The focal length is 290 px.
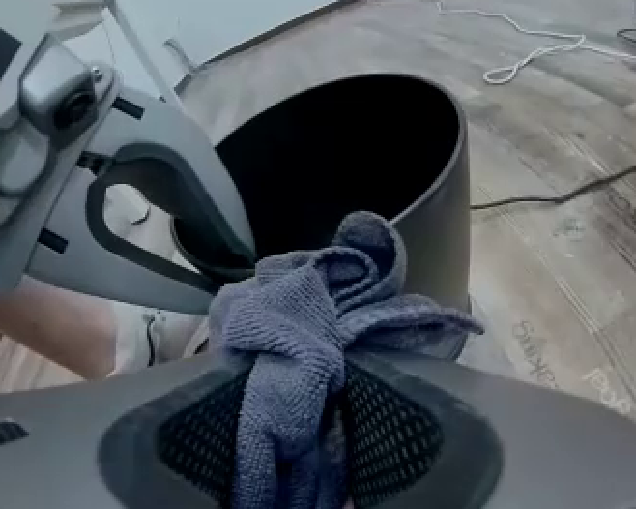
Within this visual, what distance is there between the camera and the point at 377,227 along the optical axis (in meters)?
0.109

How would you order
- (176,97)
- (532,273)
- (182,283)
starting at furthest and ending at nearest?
(176,97)
(532,273)
(182,283)

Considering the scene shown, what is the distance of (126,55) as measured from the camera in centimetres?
173.0

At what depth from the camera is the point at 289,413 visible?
0.079 meters

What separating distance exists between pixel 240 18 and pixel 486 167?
326.3 centimetres

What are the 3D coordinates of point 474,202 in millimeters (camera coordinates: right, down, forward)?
(241, -74, 415)

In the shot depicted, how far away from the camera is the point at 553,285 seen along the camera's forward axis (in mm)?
301

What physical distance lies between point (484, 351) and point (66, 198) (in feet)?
1.215

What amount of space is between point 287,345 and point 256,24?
11.543 feet

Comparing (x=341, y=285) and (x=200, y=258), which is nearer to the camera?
(x=341, y=285)

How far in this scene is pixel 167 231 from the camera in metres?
0.690

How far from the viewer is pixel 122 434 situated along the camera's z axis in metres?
0.048

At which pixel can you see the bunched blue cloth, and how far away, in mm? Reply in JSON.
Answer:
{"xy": [302, 328], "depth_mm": 90}

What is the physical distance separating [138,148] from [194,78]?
322.1 cm

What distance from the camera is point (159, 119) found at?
0.119m

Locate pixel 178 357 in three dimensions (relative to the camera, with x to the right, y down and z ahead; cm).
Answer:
(-19.0, 14.8, 38.2)

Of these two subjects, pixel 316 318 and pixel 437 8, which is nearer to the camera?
pixel 316 318

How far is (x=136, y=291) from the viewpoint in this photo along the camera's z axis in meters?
0.121
